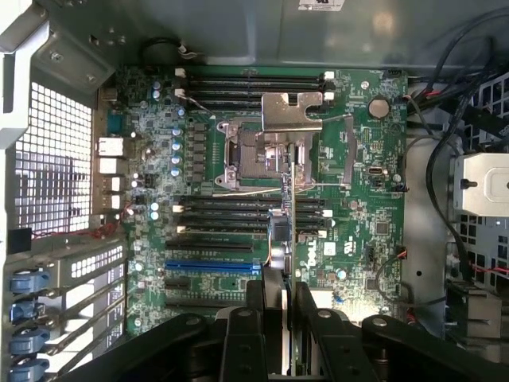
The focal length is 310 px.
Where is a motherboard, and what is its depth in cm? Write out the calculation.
Pixel: (203, 222)
Endpoints: (126, 201), (403, 197)
Apparent span = sqrt((403 - 126)^2 + (201 - 197)^2) = 277 px
Real span ≈ 28.5 cm
Depth = focal length * real span / apparent span = 310 * 28.5 / 277 = 31.9 cm
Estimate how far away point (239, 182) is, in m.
0.320
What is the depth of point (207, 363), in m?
0.096
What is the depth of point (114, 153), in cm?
29.6
